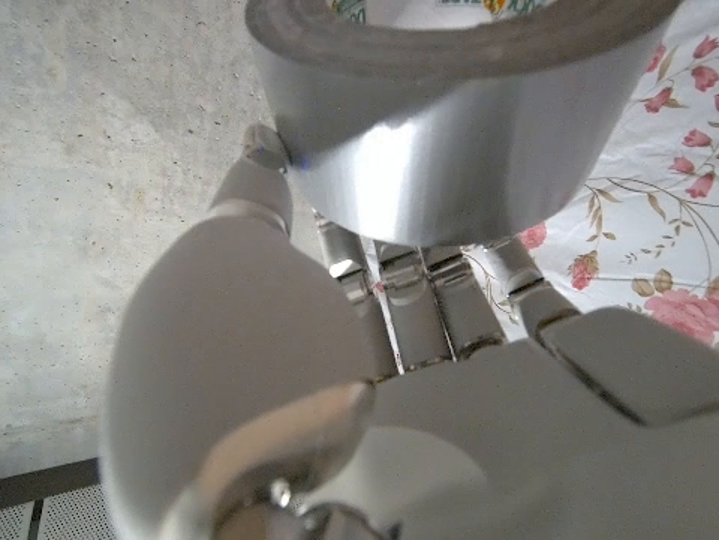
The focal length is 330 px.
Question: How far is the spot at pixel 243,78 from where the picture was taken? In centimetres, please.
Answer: 70.0

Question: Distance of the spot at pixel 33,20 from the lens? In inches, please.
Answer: 20.6

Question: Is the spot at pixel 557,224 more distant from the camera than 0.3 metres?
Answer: yes

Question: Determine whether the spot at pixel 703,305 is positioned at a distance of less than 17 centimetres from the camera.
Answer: no

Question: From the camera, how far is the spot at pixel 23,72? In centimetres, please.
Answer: 54.4

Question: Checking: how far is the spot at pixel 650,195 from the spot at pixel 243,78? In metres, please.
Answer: 0.716

